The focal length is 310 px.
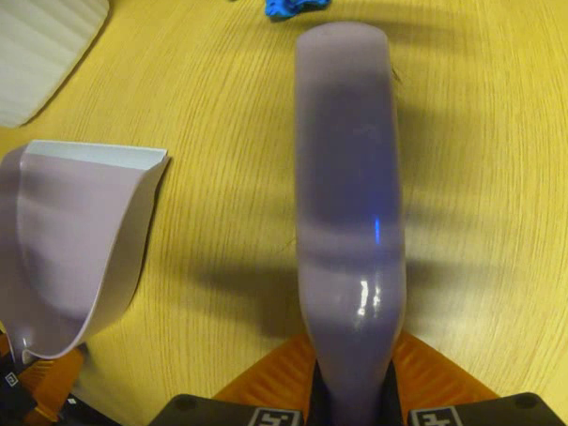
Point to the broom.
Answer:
(345, 188)

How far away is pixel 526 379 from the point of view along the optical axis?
0.332ft

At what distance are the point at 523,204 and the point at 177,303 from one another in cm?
19.4

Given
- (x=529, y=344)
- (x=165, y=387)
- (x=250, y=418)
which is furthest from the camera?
(x=165, y=387)

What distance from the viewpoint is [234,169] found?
0.498ft

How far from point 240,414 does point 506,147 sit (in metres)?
0.169

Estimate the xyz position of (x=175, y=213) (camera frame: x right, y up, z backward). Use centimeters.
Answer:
(-6.1, 0.0, -16.0)

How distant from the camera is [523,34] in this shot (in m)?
0.111

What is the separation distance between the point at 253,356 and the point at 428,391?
9.6 centimetres

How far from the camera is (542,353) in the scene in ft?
0.331

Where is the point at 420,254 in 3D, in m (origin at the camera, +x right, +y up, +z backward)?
(0.061, -0.022, -0.124)

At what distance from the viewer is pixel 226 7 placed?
0.164m

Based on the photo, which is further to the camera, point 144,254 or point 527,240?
point 144,254

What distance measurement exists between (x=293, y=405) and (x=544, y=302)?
0.134 m

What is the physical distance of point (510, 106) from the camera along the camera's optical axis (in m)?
0.115

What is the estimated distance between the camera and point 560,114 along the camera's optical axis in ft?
0.345

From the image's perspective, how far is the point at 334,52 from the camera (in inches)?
3.93

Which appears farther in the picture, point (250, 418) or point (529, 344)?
point (529, 344)
